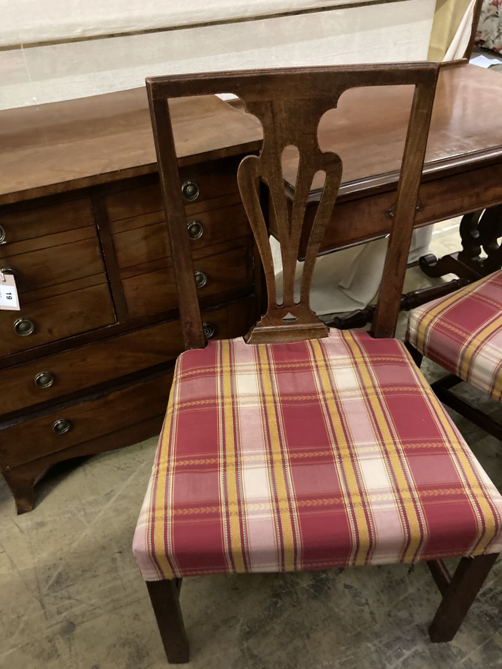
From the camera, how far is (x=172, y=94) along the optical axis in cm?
90

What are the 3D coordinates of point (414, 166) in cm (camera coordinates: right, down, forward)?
(32, -33, 101)

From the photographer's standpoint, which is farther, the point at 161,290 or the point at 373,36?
the point at 373,36

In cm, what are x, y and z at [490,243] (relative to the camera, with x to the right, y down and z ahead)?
(95, -36, 204)

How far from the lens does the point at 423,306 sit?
1.36m

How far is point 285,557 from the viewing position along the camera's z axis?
34.1 inches

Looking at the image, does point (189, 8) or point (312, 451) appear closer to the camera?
point (312, 451)

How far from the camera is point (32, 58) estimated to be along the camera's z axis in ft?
4.52

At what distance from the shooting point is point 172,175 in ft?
3.19

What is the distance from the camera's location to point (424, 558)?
0.91 m

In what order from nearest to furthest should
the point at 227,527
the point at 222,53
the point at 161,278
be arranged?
the point at 227,527 → the point at 161,278 → the point at 222,53

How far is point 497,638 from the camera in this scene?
1.22m

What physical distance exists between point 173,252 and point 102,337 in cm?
38

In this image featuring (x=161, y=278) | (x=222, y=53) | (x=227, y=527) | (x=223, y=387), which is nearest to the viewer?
(x=227, y=527)

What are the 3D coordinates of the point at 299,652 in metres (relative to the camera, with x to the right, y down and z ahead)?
(0.12, 0.75, 1.21)

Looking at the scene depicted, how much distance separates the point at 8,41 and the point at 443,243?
2056mm

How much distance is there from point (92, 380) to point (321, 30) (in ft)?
4.33

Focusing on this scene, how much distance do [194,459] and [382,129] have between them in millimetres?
984

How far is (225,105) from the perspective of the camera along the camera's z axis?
1320 millimetres

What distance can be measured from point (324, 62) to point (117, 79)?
2.30 feet

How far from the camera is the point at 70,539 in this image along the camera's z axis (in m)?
1.45

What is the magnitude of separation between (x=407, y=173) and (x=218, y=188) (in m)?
0.42

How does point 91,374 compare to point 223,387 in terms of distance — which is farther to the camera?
point 91,374
